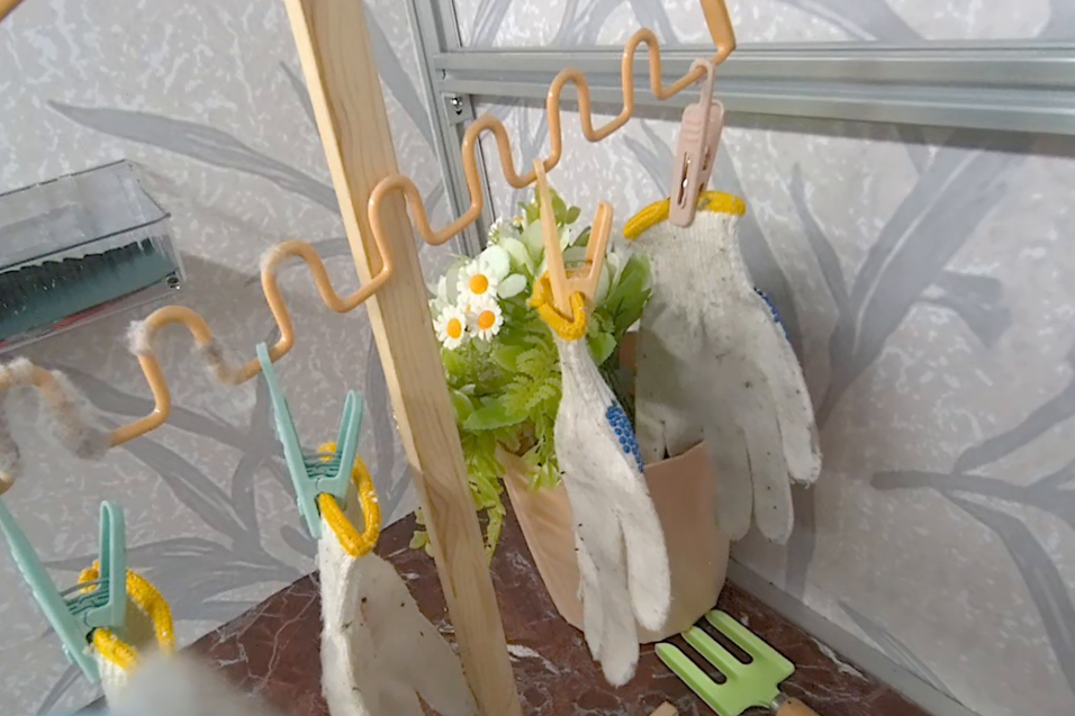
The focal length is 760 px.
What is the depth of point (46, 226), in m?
0.61
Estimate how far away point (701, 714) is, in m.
0.56
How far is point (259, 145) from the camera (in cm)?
68.1
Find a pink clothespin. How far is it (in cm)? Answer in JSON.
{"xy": [706, 115], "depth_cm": 38.1}
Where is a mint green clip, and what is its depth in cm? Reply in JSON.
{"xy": [316, 474], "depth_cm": 29.1}
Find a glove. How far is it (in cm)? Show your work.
Pixel: (721, 386)
Edge pixels: (659, 224), (763, 534)
Apparent size = √((763 - 659)² + (534 - 224)²) = 327 px
True size ≈ 20.2 cm
Distance = focal length × true size / apparent size = 760 × 20.2 / 327 = 46.9 cm
